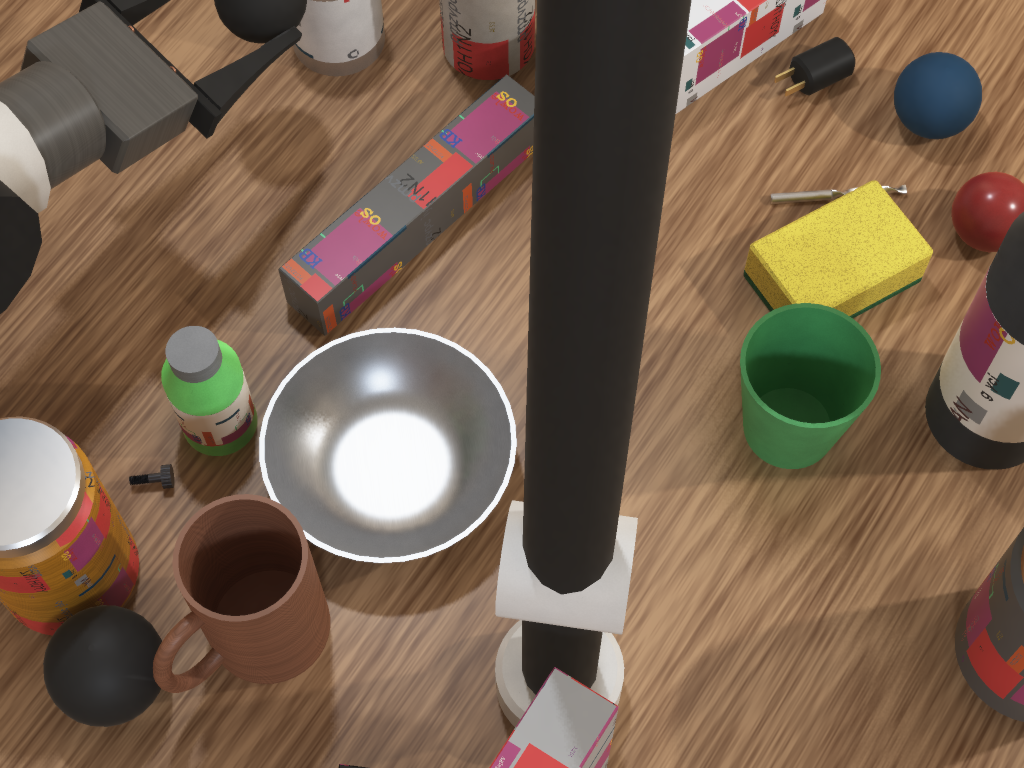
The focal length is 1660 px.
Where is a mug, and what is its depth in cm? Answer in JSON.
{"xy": [241, 579], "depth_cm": 97.8}
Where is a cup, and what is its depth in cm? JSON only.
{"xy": [804, 382], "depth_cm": 102.4}
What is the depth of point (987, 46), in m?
1.152
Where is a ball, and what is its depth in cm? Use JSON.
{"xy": [987, 209], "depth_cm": 103.9}
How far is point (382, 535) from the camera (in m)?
0.985
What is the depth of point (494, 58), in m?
1.113
